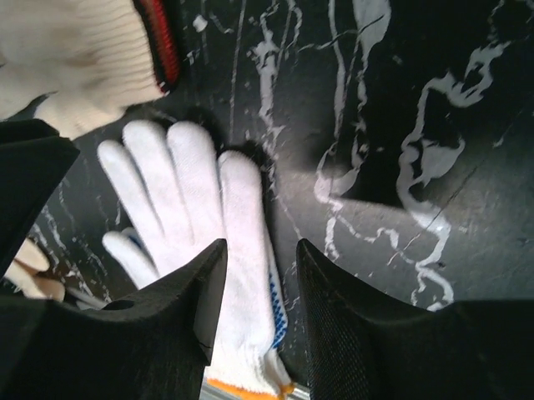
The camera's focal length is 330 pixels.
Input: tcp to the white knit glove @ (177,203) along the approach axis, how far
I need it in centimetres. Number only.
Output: 5.1
